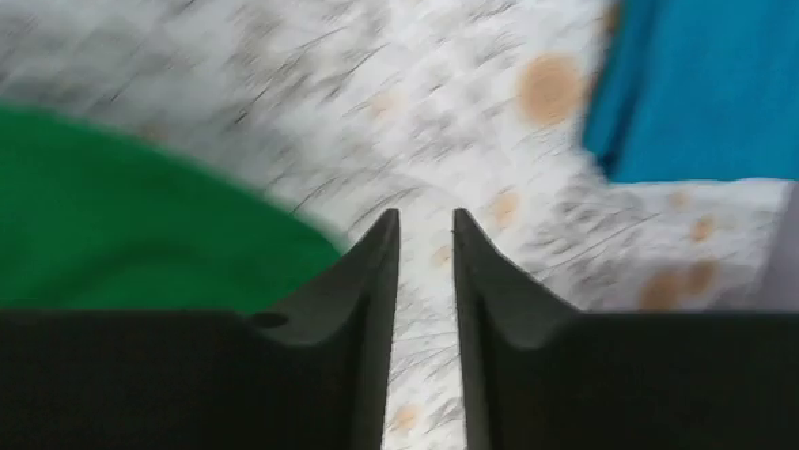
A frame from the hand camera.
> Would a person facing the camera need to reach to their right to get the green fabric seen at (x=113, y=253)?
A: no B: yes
B
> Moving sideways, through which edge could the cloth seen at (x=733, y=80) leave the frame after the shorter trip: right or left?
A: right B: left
A
